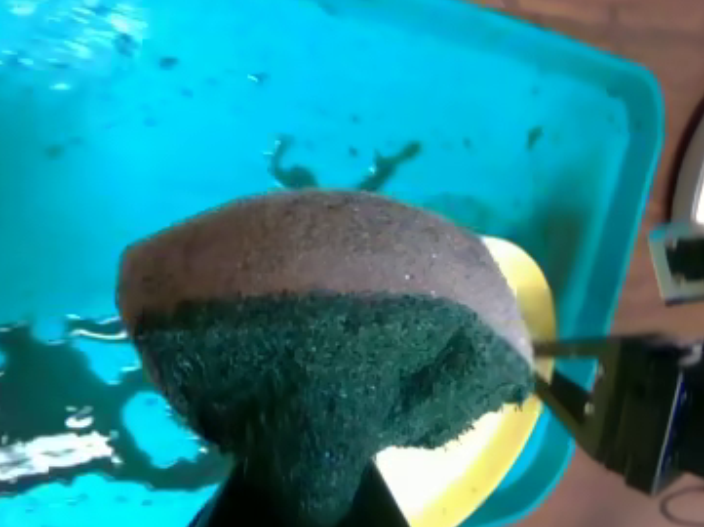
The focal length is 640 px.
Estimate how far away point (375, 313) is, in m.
0.069
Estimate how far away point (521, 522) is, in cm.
45.9
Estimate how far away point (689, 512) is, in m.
0.629
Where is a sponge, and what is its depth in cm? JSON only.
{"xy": [318, 305], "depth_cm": 6.7}
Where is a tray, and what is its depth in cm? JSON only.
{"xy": [153, 67], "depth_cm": 22.7}
